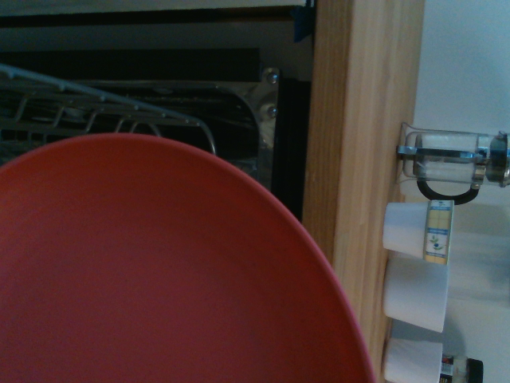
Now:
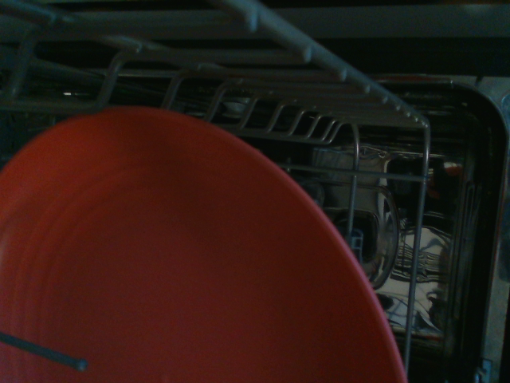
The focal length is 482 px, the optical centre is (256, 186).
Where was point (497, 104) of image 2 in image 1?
[251, 103]
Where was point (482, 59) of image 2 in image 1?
[232, 64]
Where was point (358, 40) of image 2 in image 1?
[140, 48]
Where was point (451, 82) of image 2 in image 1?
[216, 87]
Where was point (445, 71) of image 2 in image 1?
[207, 75]
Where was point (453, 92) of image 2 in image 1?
[220, 93]
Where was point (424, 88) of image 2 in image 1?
[198, 90]
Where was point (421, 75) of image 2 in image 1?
[190, 78]
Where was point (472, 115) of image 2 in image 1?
[241, 113]
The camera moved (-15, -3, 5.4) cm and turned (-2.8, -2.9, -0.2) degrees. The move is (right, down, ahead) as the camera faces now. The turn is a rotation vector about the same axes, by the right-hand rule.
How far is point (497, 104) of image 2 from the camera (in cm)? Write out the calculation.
In image 1: (251, 103)
Lens distortion: small
Without the rotation = (251, 103) rotated by (2.8, 2.9, 0.2) degrees = (276, 78)
Shift in x = 276 - 497 = -221 px
Pixels from centre = 276 - 256 = 20 px
Depth = (focal length * move right - pixels from centre * move ahead) / shift = (482 * (-15) - 20 * 5.4) / (-221) = (-7230 - 108) / (-221) = -7338 / (-221) = 33.2 cm
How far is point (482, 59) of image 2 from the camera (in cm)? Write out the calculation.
In image 1: (232, 64)
Lens distortion: small
Without the rotation = (232, 64) rotated by (2.8, 2.9, 0.2) degrees = (257, 39)
Shift in x = 257 - 482 = -225 px
Pixels from centre = 257 - 256 = 1 px
Depth = (focal length * move right - pixels from centre * move ahead) / shift = (482 * (-15) - 1 * 5.4) / (-225) = (-7230 - 5.4) / (-225) = -7235.4 / (-225) = 32.2 cm
